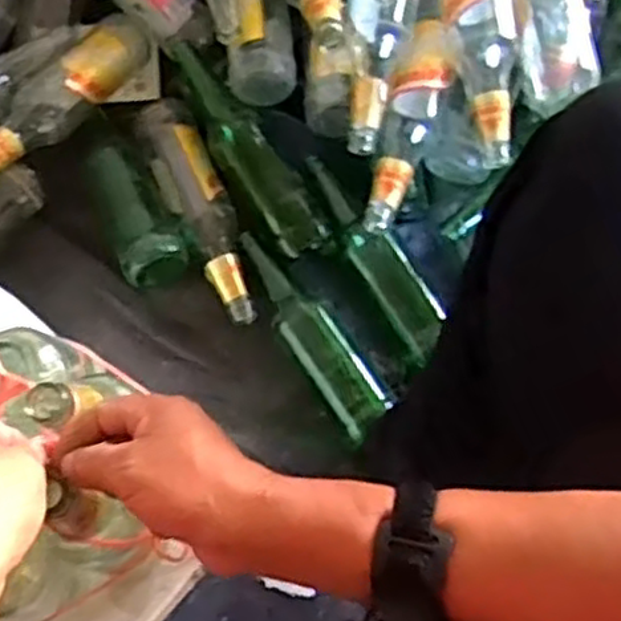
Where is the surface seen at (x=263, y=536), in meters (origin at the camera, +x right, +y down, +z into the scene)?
(-0.023, 0.112, 0.427)

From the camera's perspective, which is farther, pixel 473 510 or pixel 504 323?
pixel 504 323

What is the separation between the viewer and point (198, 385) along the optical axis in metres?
0.901

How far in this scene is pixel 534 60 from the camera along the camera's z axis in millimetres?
893

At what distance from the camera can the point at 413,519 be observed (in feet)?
1.375

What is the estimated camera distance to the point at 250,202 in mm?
942

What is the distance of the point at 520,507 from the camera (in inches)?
16.37

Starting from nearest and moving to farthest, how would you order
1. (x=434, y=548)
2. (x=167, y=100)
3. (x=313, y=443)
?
(x=434, y=548) → (x=313, y=443) → (x=167, y=100)

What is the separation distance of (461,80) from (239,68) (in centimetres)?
23.1

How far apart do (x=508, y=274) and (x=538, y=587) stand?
0.614 feet

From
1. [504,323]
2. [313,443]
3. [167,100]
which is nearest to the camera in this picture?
[504,323]

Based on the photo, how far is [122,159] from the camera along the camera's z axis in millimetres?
927

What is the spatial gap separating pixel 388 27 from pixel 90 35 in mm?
330

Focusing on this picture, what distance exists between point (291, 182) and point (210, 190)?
0.087 m

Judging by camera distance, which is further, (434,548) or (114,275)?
(114,275)

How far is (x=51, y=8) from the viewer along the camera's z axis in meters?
0.963

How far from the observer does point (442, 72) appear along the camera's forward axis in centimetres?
88.7

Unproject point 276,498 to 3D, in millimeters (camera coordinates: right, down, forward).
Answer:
(-17, 93, 427)

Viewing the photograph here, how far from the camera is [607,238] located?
0.481 metres

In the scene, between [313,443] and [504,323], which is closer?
[504,323]

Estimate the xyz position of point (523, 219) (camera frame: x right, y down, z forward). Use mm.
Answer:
(119, -51, 503)

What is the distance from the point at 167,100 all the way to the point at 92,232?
0.172 metres

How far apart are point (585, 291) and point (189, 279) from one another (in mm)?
517
